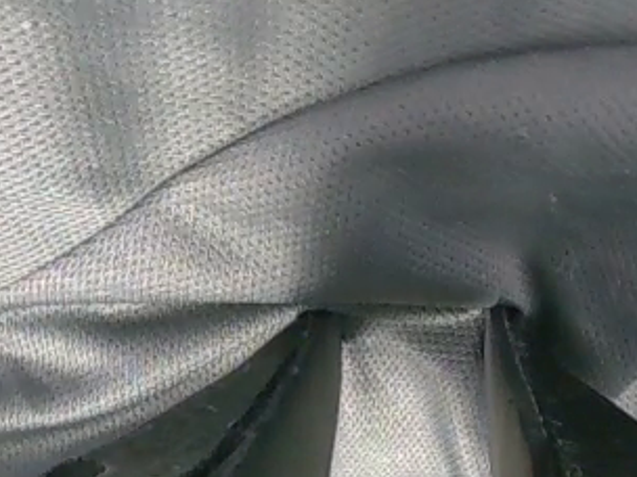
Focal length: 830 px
camera-nearest of the spot at pixel [436, 82] and the spot at pixel [1, 287]:
the spot at pixel [436, 82]
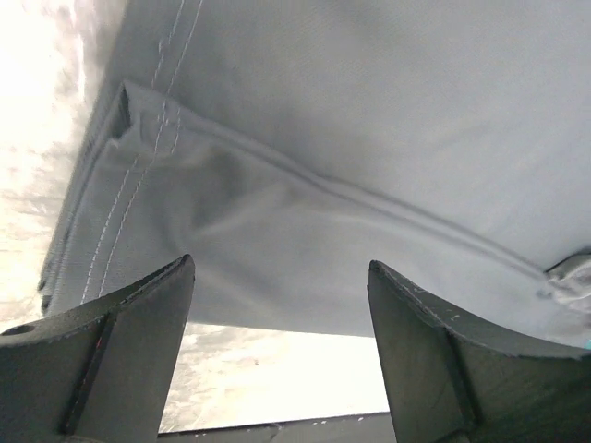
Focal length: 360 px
camera-nearest of the spot at pixel [138, 89] and the spot at pixel [34, 269]:
the spot at pixel [138, 89]
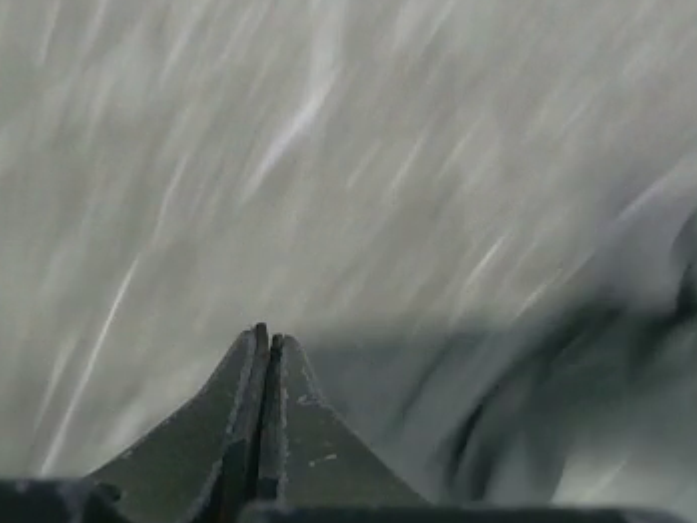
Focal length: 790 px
camera-nearest of the spot at pixel [241, 167] and the spot at pixel [435, 495]:
the spot at pixel [241, 167]
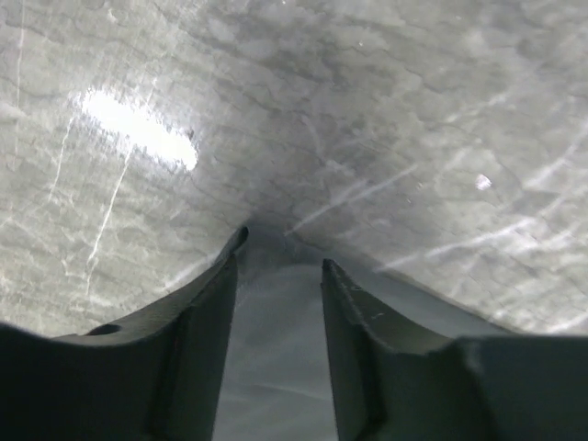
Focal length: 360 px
camera-nearest of the spot at pixel [62, 322] and the spot at pixel [385, 88]:
the spot at pixel [385, 88]
